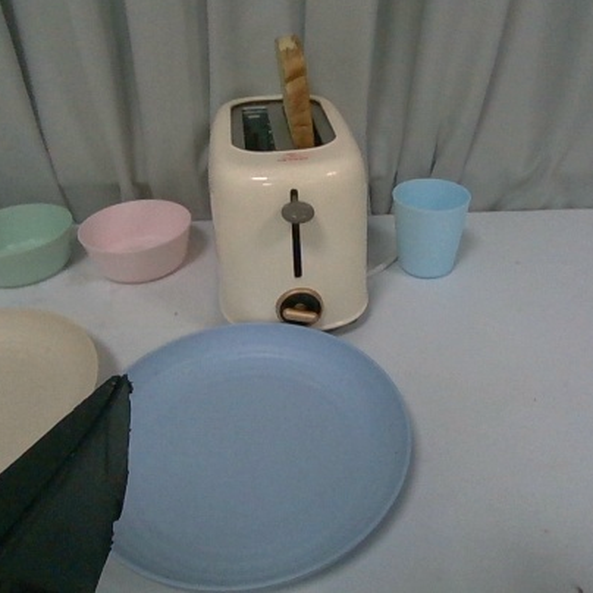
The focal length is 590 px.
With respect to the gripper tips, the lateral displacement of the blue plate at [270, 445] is 2.8 centimeters to the left.
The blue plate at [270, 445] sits 41.1 centimeters from the camera.
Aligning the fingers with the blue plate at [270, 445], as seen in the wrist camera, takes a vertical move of 25.7 centimeters down.
